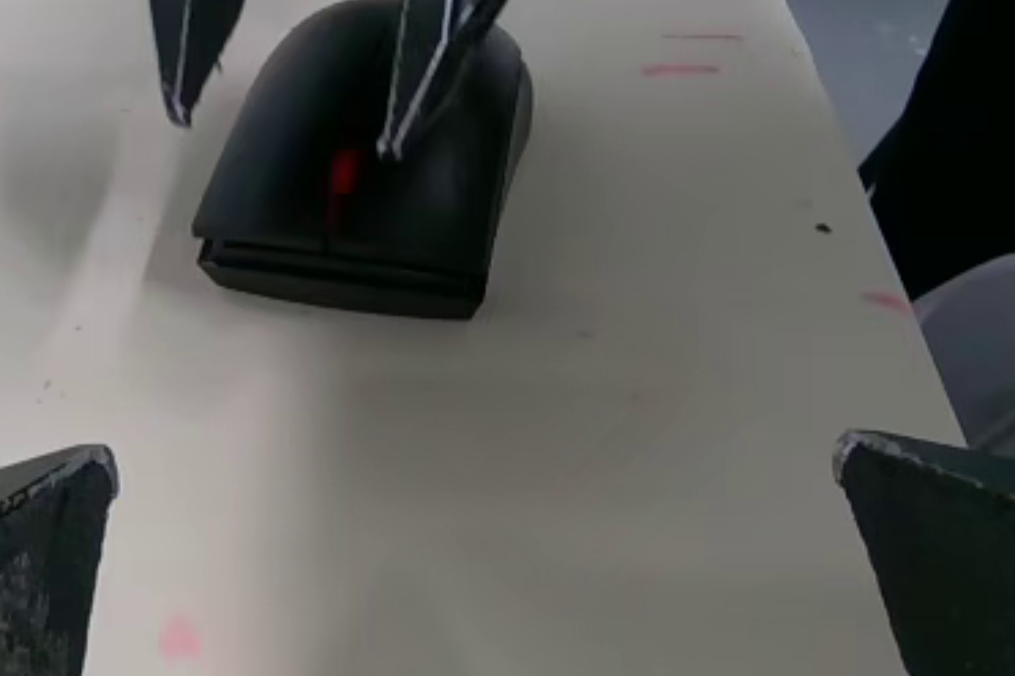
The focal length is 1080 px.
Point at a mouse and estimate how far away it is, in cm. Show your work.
Position in the image: (312, 219)
Edge pixels: (235, 121), (506, 195)
Apparent size = sqrt((506 - 235)^2 + (195 - 121)^2) = 281 px
Physical size ≈ 5.7 cm
Depth = focal length * physical size / apparent size = 1080 * 5.7 / 281 = 21.9 cm
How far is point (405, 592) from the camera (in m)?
0.168
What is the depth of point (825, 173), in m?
0.253
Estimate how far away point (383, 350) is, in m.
0.208
